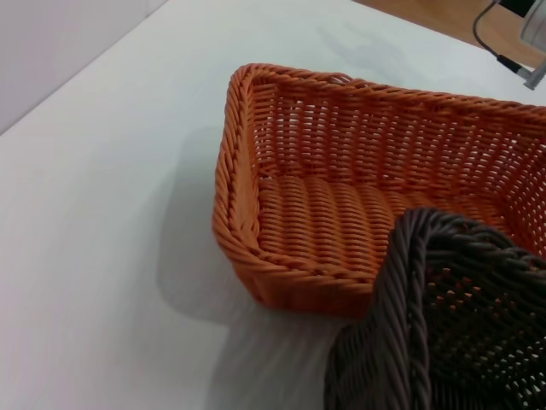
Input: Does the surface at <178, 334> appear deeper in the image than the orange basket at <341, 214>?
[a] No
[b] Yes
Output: a
